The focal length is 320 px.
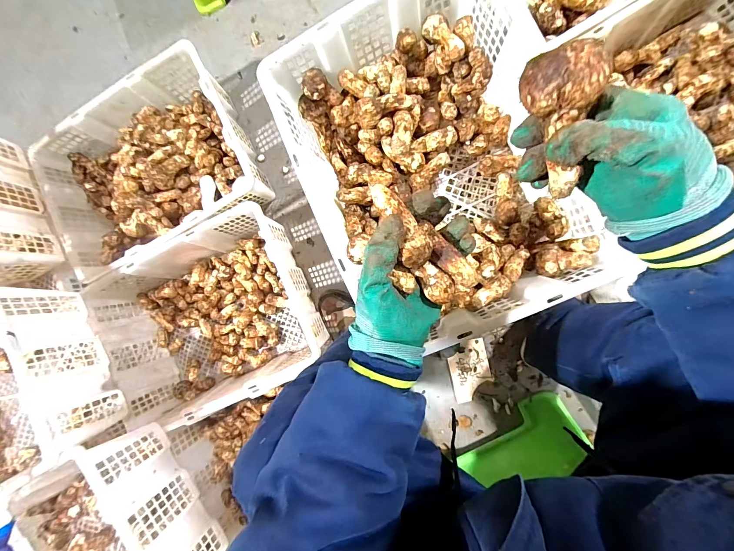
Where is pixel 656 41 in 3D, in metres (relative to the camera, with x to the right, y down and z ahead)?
(0.565, -0.456, 0.619)

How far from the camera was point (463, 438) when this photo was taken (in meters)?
0.717

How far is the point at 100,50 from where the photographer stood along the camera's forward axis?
861mm

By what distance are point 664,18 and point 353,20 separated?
58.5 cm

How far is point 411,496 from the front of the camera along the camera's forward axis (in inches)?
12.74

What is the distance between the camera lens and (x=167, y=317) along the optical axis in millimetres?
823

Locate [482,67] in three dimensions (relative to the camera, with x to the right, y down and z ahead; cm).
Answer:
(17.2, -31.1, 47.6)

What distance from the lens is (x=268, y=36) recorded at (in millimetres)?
783

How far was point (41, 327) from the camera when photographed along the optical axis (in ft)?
1.965

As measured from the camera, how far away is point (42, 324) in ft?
1.979

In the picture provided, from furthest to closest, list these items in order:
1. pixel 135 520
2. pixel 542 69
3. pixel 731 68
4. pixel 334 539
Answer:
pixel 731 68, pixel 135 520, pixel 334 539, pixel 542 69

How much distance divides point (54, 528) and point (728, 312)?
1.193 m

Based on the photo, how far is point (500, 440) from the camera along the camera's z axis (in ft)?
2.056

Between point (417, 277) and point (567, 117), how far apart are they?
0.163 meters

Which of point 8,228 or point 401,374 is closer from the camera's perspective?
point 401,374

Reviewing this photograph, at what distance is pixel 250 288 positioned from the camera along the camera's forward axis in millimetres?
779

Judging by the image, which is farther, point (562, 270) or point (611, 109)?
point (562, 270)

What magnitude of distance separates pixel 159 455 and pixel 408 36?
2.890 ft

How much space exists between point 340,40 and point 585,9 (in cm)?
51.2

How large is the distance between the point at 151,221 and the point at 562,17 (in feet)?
3.090

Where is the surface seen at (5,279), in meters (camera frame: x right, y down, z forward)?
(-0.747, 0.008, 0.656)

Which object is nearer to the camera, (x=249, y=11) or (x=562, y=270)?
(x=562, y=270)

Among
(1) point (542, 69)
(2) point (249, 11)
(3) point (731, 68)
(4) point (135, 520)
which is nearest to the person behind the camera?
(1) point (542, 69)
